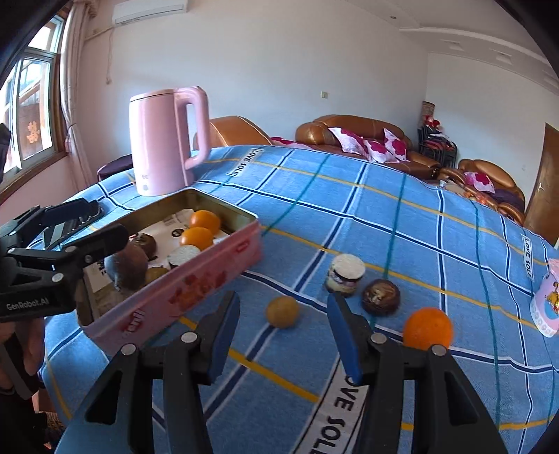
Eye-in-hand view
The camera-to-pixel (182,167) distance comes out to 38.5 cm.
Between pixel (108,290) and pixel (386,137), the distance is 318.6 cm.
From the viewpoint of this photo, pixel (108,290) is 17.7 cm away.
